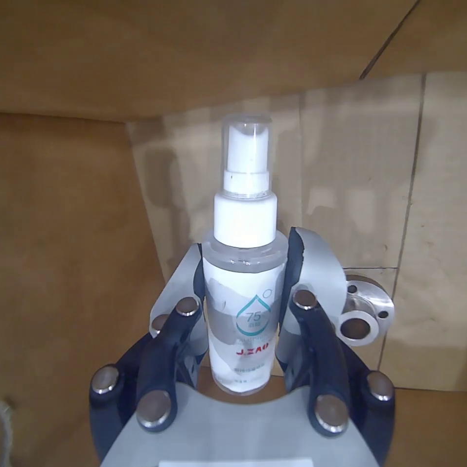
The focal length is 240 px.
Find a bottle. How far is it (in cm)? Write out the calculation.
Position in the image: (245, 252)
Edge pixels: (202, 251), (286, 257)
Span in pixels = √((286 - 202)² + (257 - 251)²) = 84 px
True span ≈ 3.8 cm
Distance = focal length · true span / span in pixels = 240 · 3.8 / 84 = 10.9 cm
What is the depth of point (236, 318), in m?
0.11
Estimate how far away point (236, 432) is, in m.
0.06
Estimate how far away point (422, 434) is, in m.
0.18
